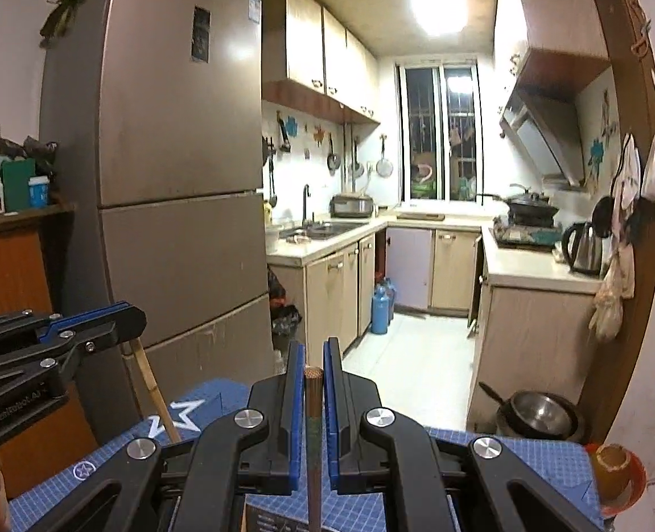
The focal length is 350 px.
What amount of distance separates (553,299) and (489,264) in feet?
1.061

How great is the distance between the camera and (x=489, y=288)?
1.301 meters

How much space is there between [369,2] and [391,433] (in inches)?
97.84

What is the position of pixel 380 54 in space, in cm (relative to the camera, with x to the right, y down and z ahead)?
(52.1, -196.1, 282.6)

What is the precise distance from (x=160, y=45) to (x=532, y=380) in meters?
1.741

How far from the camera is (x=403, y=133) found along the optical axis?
10.272 feet

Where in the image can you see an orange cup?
(617, 473)

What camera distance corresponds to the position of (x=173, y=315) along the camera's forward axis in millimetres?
832

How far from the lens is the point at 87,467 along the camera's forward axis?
1.318ft

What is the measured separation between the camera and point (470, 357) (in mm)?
2146

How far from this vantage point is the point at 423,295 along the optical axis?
285.6cm

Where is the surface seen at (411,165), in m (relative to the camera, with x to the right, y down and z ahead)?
(0.807, -0.952, 3.204)

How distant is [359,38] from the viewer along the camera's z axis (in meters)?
2.453

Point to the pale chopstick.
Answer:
(153, 394)

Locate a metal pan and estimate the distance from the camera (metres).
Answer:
(540, 416), 1.123 metres

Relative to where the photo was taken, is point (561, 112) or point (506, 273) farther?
point (561, 112)

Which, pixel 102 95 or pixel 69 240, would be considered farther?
pixel 69 240

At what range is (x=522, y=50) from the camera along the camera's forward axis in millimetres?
1086

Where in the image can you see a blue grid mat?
(531, 458)

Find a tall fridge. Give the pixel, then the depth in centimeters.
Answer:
(176, 155), 78.3 centimeters

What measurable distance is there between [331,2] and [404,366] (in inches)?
94.07

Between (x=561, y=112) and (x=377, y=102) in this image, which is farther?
(x=377, y=102)
